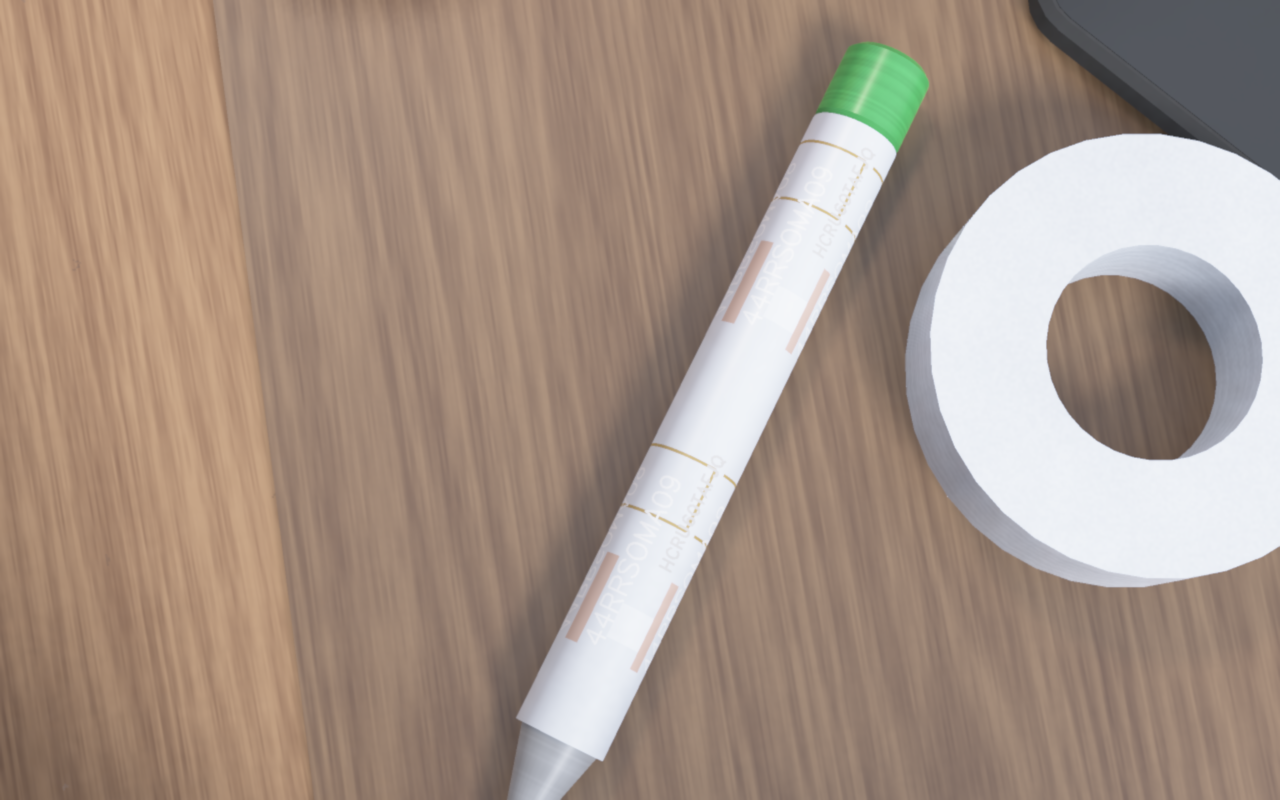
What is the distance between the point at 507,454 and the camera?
0.28 m

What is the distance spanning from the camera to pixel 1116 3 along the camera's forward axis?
0.954 feet

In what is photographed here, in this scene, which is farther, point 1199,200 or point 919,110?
point 919,110

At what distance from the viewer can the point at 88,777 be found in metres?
0.27

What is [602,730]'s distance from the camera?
0.26m

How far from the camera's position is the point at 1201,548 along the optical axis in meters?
0.27

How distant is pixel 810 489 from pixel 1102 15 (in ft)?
0.28

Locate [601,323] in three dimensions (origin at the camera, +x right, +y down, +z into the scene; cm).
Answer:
(-0.6, -1.2, 28.6)

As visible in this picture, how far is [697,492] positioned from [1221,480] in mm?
75

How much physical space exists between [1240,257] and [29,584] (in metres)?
0.18

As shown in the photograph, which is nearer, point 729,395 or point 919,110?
point 729,395

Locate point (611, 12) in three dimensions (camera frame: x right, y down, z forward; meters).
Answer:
(-0.005, -0.061, 0.295)

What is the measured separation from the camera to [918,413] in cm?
28.1

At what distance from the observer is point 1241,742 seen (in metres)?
0.28

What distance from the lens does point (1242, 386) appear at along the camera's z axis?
27.8 cm

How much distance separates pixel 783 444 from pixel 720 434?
0.02 m
